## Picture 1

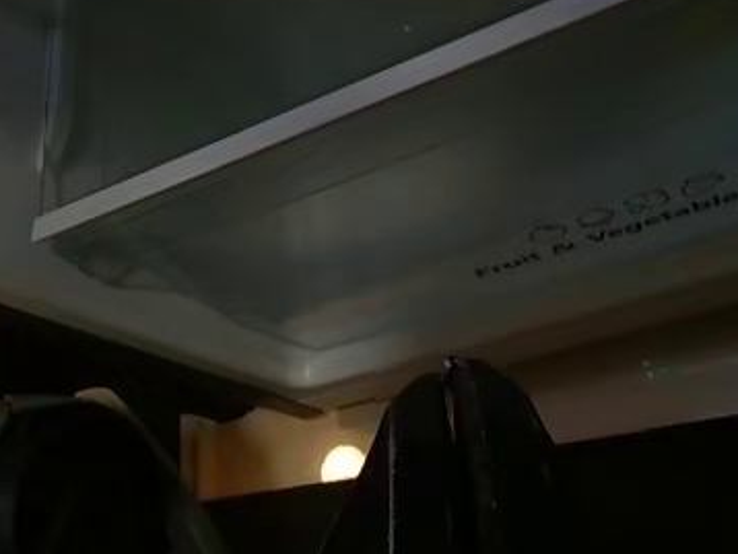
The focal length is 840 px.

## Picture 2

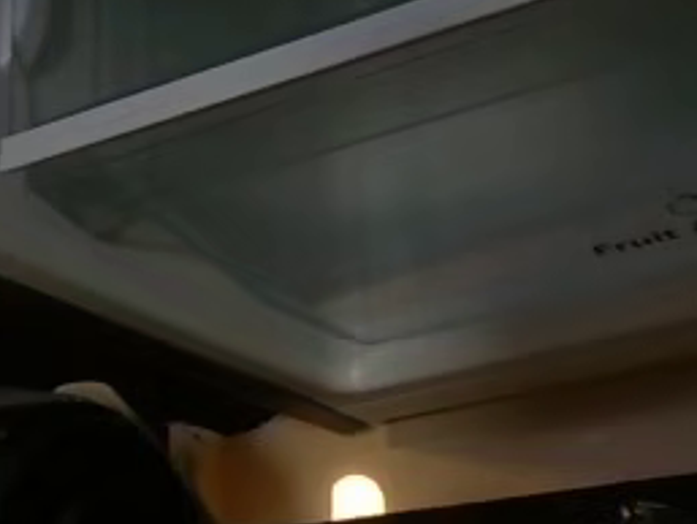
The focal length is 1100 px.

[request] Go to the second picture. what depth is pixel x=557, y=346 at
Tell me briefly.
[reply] It's about 20.4 in away.
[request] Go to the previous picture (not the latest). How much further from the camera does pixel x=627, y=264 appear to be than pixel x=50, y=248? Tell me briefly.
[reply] Pixel x=627, y=264 sits 3.7 in further back.
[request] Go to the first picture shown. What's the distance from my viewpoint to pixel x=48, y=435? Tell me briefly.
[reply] That's 12.6 in.
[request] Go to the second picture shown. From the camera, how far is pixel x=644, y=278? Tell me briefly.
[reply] Pixel x=644, y=278 sits about 18.7 in away.
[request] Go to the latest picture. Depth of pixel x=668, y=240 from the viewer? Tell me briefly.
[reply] Close to 17.4 in.
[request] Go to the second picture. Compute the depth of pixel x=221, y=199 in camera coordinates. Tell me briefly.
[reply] Roughly 15.3 in.
